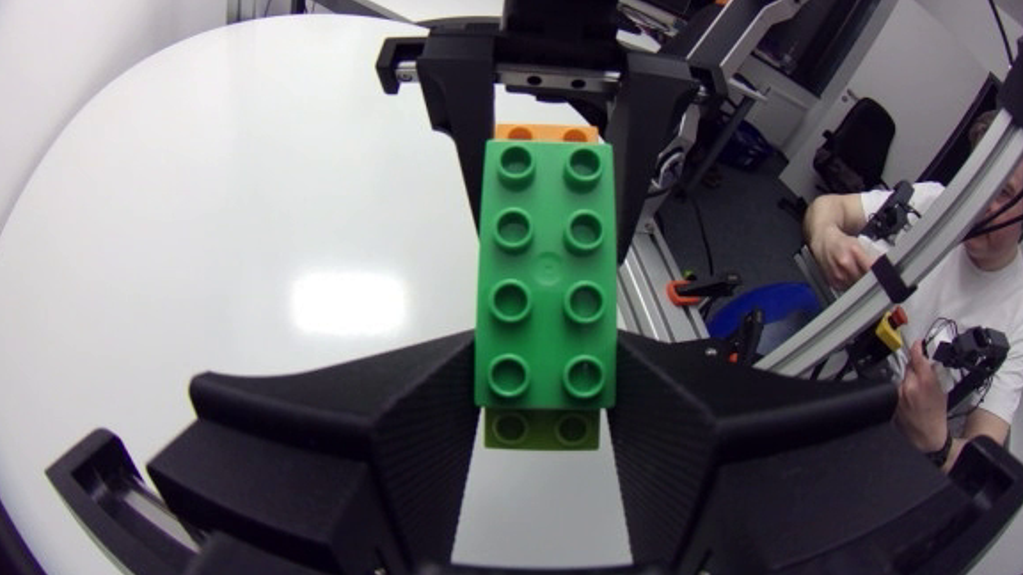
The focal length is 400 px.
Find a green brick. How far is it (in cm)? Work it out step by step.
Location: (546, 284)
Edge pixels: (544, 409), (551, 143)
Size in pixels = sqrt((551 - 544)**2 + (409 - 143)**2) = 266 px
Real size ~ 6.4 cm
Distance = focal length * real size / size in pixels = 400 * 6.4 / 266 = 9.6 cm
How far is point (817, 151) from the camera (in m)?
2.352
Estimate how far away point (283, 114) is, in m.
0.464
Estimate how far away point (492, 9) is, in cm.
105.7
